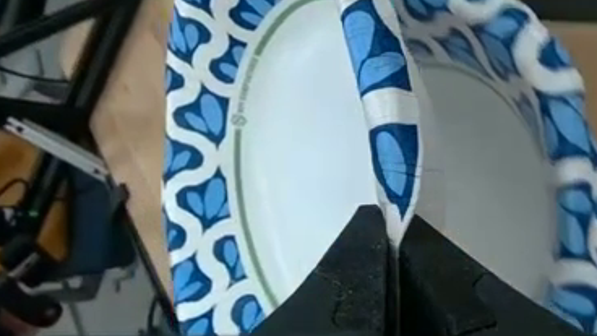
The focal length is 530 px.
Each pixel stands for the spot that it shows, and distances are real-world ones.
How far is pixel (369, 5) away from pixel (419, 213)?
~4.5cm.
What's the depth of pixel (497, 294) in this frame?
~6.7cm.
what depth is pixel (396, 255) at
~8.6cm.
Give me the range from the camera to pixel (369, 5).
~10.8cm.
